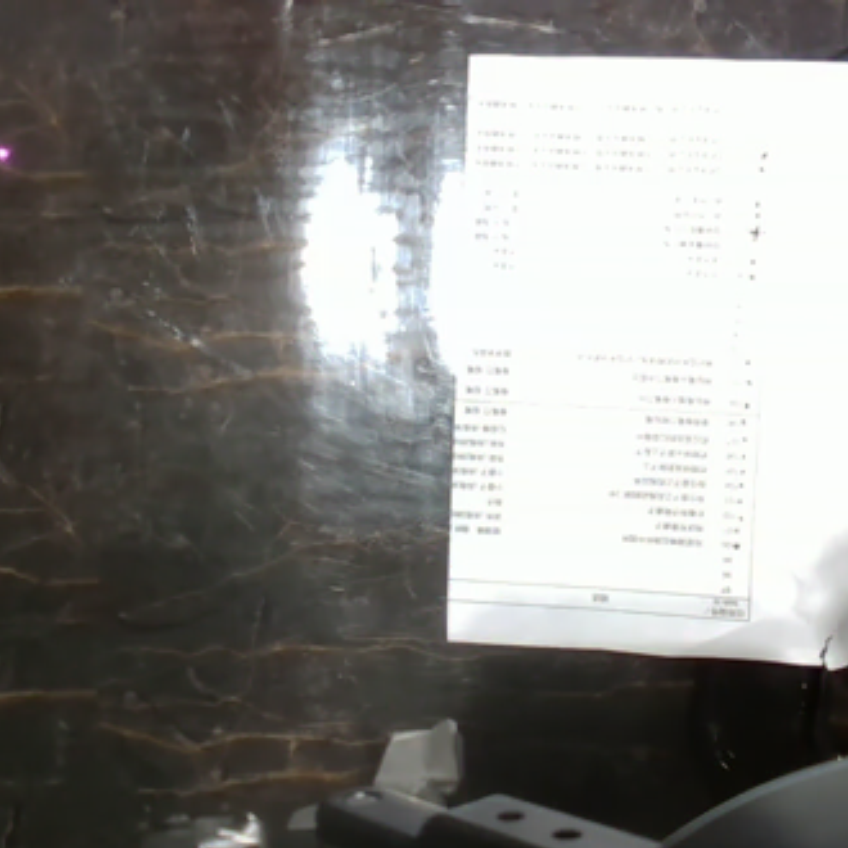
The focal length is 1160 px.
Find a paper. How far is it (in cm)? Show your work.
Position in the image: (666, 350)
Edges: (647, 651), (681, 61)
Apparent span = sqrt((681 - 647)^2 + (651 - 61)^2) = 591 px
Physical span ≈ 21.0 cm
Depth = focal length * physical span / apparent span = 1160 * 21.0 / 591 = 41.2 cm
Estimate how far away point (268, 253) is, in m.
0.422
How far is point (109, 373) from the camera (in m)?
0.423
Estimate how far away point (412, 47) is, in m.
0.419
